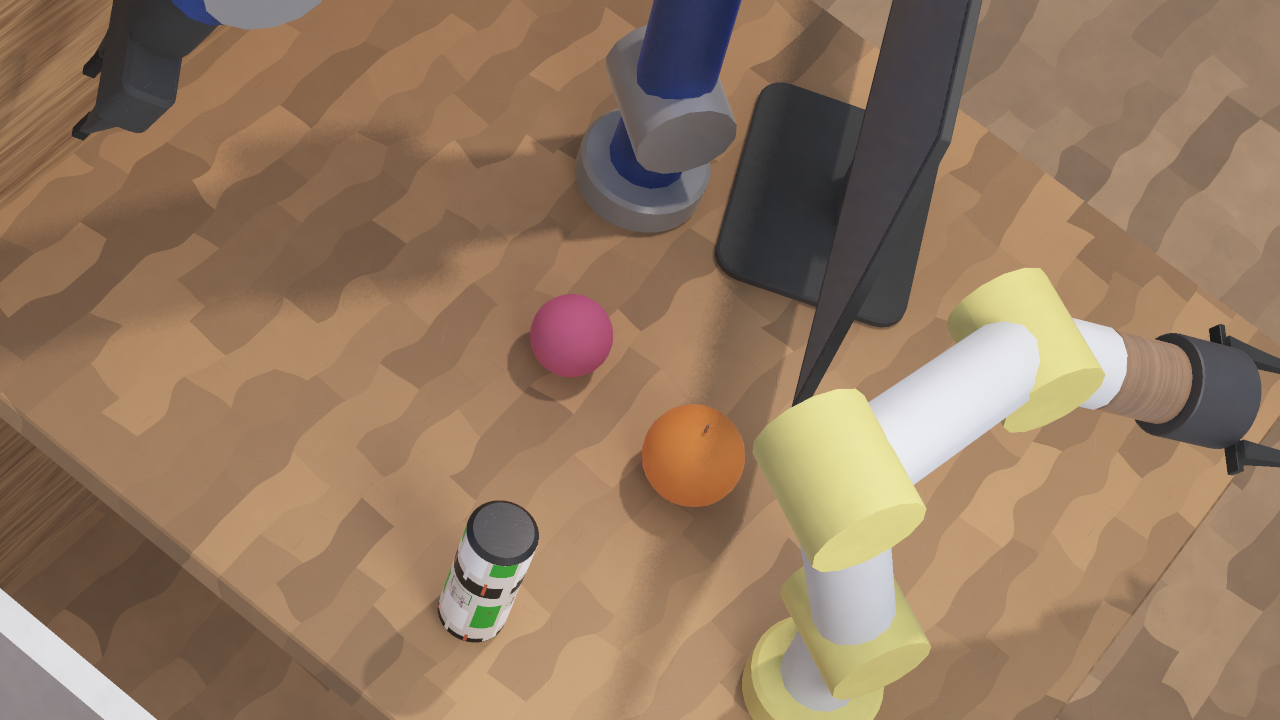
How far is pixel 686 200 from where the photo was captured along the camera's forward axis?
88.62 inches

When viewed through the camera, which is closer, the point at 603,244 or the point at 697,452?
the point at 697,452

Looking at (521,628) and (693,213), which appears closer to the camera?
(521,628)

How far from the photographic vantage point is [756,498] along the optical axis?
84.77 inches

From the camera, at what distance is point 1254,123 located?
3.484 m

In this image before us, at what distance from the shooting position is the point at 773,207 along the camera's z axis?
2.300 metres

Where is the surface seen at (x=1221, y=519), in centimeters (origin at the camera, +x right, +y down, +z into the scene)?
(67.8, 18.6, 313.8)

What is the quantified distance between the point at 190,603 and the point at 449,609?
84.7cm

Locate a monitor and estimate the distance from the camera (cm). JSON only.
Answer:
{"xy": [871, 195], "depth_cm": 202.3}

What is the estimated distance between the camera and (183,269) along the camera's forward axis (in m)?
2.144

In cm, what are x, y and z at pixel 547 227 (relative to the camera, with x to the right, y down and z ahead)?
(-7.7, -11.1, 224.7)

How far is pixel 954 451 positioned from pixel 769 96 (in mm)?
668

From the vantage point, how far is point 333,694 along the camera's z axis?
2.765m

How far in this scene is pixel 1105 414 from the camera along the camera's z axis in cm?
227.7

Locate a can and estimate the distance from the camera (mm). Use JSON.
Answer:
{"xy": [487, 570], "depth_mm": 1929}

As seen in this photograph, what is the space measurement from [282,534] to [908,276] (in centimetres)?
59.7

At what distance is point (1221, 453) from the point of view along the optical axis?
7.491 feet

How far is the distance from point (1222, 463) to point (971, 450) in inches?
8.87

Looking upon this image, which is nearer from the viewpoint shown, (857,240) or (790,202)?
(857,240)
